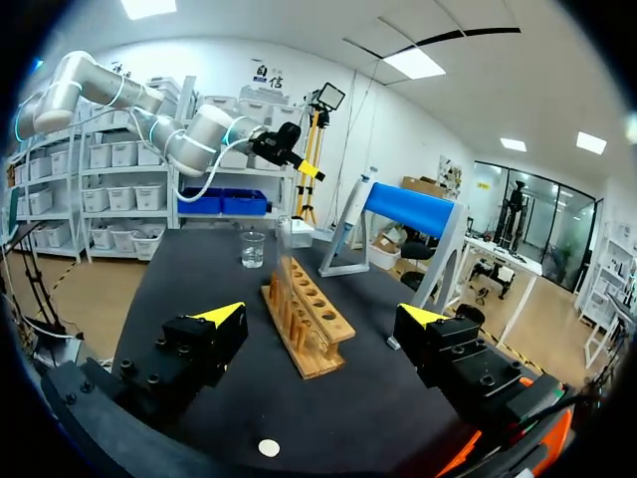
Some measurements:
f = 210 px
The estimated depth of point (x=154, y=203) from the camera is 1.46 meters.
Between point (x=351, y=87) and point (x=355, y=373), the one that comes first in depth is point (x=355, y=373).
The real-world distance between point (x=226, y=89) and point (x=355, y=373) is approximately 2.64 meters.
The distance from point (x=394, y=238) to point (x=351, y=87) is 2.30 meters.
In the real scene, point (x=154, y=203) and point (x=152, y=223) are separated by 0.35 meters, point to point.
